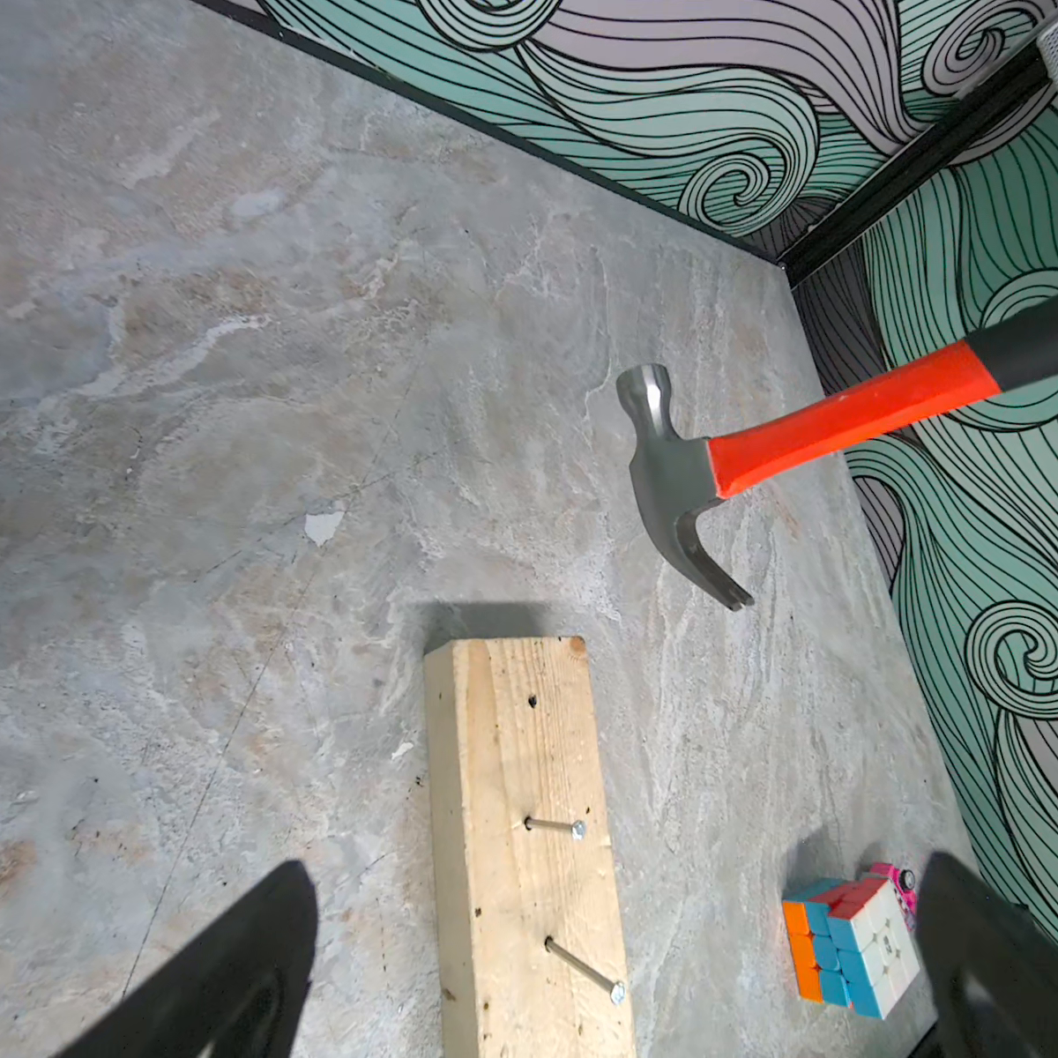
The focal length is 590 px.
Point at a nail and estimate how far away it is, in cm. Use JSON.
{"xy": [611, 986], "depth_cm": 25.8}
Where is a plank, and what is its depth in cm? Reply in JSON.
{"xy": [511, 718], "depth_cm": 28.6}
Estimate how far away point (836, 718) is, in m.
0.504
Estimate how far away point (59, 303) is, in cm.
26.3
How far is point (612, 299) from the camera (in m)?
0.491
